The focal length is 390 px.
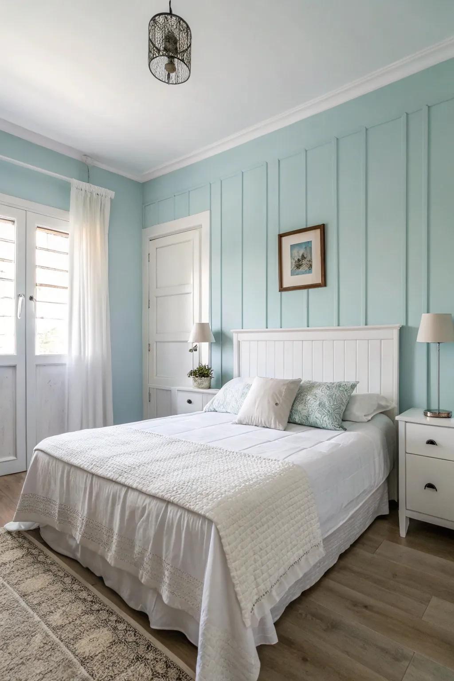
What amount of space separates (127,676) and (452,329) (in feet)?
7.55

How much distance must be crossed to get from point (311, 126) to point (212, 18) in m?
1.19

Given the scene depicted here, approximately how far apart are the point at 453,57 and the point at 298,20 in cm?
105

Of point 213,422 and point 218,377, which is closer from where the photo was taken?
point 213,422

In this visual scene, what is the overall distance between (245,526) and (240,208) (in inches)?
116

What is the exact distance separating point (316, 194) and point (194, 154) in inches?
59.2

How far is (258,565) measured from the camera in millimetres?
1300

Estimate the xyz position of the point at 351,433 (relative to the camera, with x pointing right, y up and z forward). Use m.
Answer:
(0.72, -0.54, 2.24)

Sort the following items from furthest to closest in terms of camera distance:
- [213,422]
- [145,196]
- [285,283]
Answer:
[145,196] → [285,283] → [213,422]

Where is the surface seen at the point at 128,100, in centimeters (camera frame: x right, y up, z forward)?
(-77, 188, 303)

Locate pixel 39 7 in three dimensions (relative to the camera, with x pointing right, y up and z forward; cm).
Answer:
(-106, 187, 218)

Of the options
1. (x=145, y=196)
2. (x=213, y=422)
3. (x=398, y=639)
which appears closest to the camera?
(x=398, y=639)

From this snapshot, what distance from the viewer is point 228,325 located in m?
3.70

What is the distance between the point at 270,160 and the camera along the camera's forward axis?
338 centimetres

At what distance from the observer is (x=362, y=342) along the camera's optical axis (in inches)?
110

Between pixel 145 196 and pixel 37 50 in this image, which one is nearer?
pixel 37 50

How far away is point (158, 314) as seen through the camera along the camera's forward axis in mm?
4336

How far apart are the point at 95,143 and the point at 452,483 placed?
3965mm

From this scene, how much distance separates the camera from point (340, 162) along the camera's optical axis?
2.96 meters

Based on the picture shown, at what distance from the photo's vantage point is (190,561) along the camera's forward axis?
4.32 feet

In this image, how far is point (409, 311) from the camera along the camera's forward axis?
265 cm

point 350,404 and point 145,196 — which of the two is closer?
point 350,404

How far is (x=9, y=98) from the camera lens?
9.91ft
